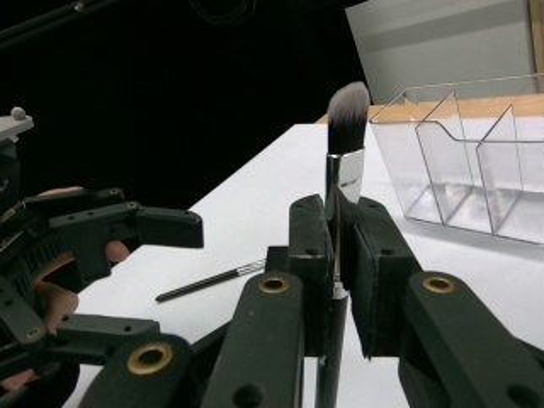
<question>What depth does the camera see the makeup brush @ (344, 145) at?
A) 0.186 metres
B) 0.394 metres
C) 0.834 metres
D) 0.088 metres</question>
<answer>D</answer>
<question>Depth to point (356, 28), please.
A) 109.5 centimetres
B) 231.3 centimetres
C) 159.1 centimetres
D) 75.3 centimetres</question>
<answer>C</answer>
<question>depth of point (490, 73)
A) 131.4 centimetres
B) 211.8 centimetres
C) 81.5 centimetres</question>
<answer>A</answer>
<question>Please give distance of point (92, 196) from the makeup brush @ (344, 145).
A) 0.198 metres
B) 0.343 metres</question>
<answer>A</answer>
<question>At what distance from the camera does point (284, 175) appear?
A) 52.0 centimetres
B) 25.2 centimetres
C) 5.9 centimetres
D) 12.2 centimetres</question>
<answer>A</answer>
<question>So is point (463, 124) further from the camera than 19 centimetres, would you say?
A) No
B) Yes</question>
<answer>B</answer>
